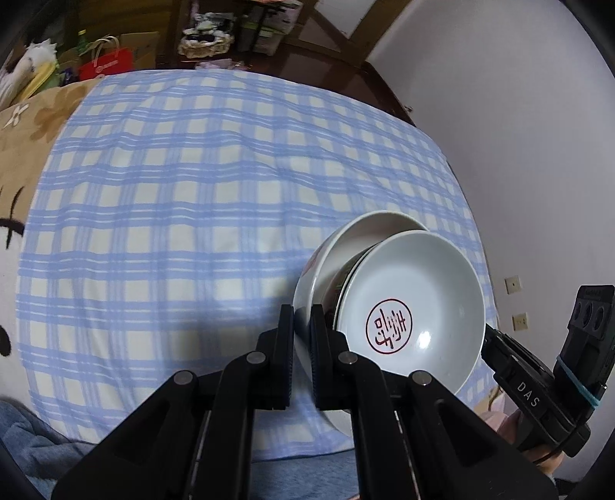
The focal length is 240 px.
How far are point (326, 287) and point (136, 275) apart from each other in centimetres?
18.7

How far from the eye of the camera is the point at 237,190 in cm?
26.1

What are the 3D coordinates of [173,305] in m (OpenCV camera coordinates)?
(-0.124, 0.052, 0.197)

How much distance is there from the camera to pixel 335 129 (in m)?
0.37

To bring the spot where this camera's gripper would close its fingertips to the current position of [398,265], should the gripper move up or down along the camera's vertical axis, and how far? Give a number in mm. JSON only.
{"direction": "up", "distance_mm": 25}

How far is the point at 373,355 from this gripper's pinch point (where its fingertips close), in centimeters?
6.3

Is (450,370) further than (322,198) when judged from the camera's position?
No

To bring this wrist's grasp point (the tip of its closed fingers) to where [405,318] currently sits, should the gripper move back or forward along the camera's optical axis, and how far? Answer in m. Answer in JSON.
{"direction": "forward", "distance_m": 0.026}

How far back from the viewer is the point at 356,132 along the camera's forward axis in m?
0.39

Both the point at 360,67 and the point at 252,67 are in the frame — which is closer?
the point at 252,67

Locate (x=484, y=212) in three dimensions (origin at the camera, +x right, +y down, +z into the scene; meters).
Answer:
(0.980, -0.205, 1.003)

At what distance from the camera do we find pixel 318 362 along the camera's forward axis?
0.08 meters

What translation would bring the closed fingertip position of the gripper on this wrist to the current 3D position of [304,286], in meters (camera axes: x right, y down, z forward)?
(0.000, -0.016, -0.009)

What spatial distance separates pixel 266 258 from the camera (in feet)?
0.82

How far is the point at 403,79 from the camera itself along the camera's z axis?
1.34 meters

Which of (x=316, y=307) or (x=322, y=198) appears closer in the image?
(x=316, y=307)

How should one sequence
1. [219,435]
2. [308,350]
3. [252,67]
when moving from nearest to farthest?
[219,435] < [308,350] < [252,67]

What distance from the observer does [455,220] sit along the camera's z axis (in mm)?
426

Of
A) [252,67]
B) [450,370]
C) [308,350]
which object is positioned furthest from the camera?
[252,67]

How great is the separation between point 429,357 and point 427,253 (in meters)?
0.08

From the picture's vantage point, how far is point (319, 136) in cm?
34.8

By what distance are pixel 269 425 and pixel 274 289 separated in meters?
0.15

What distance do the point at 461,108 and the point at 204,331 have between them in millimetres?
1615

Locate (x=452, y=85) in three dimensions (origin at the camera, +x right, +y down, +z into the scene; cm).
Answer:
(93.8, -104.6, 100.3)

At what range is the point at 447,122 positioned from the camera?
111.7 centimetres

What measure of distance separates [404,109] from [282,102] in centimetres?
151.8

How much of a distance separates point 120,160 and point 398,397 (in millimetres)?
344
